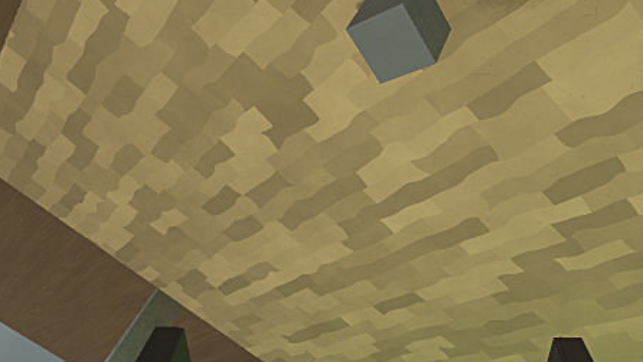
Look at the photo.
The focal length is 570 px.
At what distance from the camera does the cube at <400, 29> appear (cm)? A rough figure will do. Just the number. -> 36
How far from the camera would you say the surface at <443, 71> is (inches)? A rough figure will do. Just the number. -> 17
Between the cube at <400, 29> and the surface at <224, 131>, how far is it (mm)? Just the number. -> 254
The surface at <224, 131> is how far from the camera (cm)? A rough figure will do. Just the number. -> 57
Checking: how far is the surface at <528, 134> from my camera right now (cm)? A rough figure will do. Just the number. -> 43
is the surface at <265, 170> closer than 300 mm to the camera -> No.
